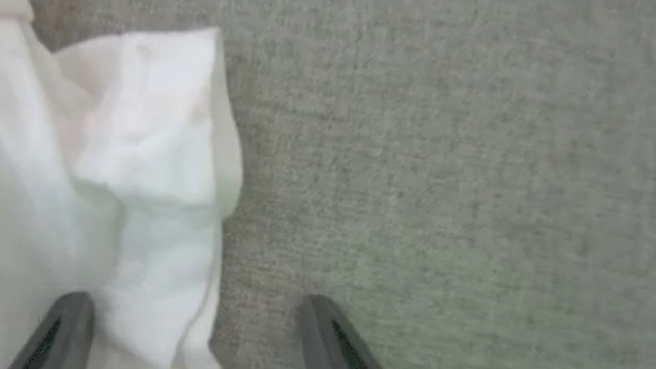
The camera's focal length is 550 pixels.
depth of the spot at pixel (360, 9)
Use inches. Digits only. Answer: 4.7
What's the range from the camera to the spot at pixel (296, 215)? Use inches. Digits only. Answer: 4.1
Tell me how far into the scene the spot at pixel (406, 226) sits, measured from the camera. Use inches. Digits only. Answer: 4.3
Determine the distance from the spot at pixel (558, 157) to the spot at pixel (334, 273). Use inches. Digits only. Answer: 2.0
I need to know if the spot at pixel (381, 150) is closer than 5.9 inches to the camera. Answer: Yes
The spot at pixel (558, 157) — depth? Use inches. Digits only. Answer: 4.7
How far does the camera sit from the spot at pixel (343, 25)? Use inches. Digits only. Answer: 4.6
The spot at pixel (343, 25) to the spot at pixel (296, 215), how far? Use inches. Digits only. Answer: 1.6
